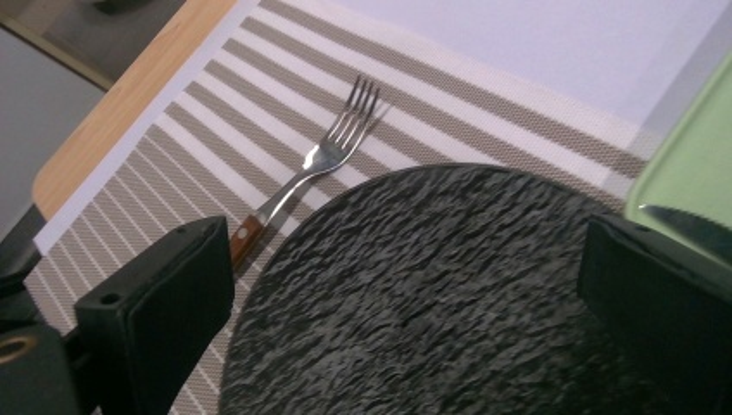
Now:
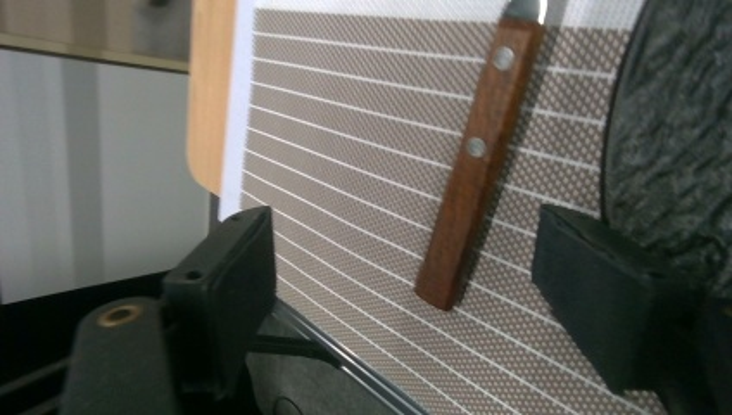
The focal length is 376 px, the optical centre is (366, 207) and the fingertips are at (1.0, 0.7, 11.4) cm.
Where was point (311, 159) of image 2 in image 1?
[133, 232]
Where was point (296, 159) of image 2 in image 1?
[123, 227]
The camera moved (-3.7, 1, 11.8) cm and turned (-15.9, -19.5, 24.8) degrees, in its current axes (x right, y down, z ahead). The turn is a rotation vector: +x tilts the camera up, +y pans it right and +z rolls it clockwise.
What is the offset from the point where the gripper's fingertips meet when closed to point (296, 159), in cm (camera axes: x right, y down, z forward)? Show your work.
Same point in image 1: (123, 227)
Lens distortion: small
Corrected for the turn = (123, 227) rotated by (15.9, 19.5, -24.8) degrees = (280, 190)
Disparity in y = 190 - 159 = 31 px
Pixels from centre = 190 - 207 = -17 px
Depth = (focal length × move down - pixels from centre × move ahead) / disparity = (376 × 1 - (-17) × 11.8) / 31 = (376 - (-200.6)) / 31 = 576.6 / 31 = 18.6 cm
Right of the camera = (x - centre x) × depth / focal length = (296 - 366) × 18.6 / 376 = -3.5 cm
Down from the camera = (y - centre y) × depth / focal length = (159 - 207) × 18.6 / 376 = -2.4 cm
From the fingertips = (right, down, depth) - fingertips = (-3.5, -2.4, 18.6) - (1.0, 0.7, 11.4) = (-4.5, -3.1, 7.2) cm
Between the fingers? no
